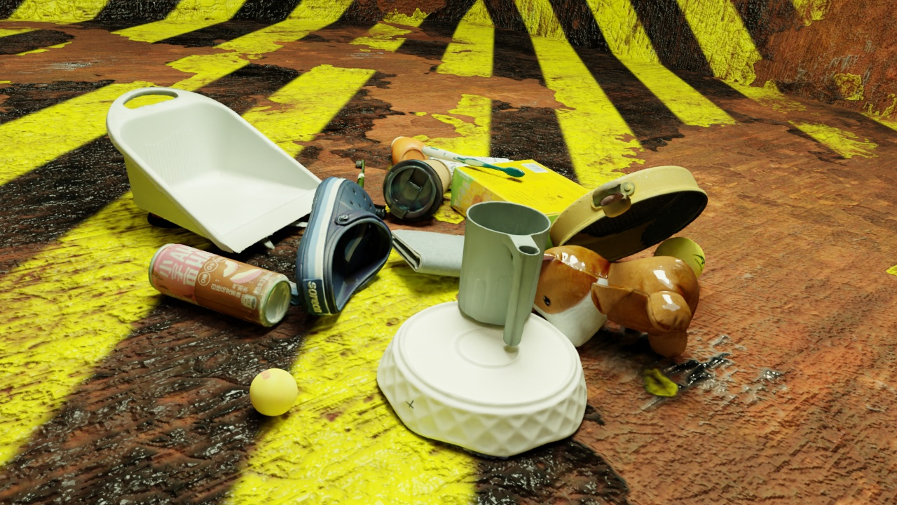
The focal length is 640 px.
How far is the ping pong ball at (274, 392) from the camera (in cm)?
55.5
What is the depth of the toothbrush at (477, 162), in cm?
100.5
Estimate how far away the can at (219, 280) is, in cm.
69.0
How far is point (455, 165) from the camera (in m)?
1.070
